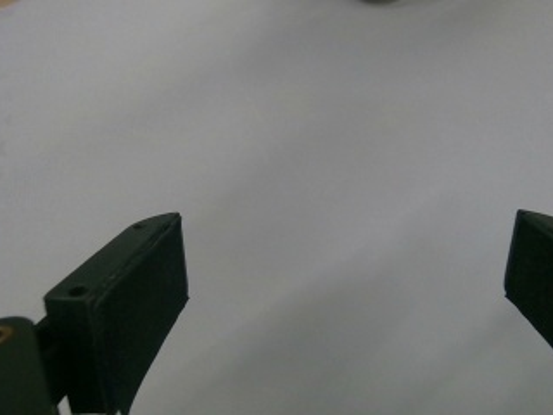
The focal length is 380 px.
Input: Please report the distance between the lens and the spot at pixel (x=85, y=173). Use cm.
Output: 19.4 cm
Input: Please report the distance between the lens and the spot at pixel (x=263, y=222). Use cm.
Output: 16.0 cm
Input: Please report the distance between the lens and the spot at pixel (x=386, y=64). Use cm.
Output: 19.7 cm
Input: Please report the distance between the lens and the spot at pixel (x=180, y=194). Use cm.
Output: 17.7 cm
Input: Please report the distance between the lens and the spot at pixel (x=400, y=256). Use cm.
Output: 14.1 cm
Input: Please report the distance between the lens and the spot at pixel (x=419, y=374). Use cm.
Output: 11.9 cm
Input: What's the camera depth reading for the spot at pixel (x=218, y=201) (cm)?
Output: 17.0 cm
